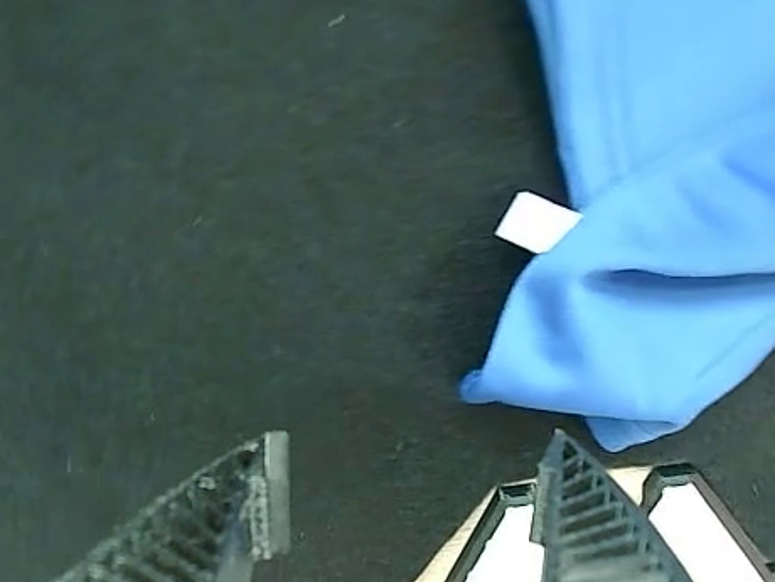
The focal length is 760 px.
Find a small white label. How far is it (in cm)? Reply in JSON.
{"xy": [523, 220], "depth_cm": 23.3}
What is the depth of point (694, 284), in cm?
23.7
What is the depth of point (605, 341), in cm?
23.4
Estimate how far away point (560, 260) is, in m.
0.23
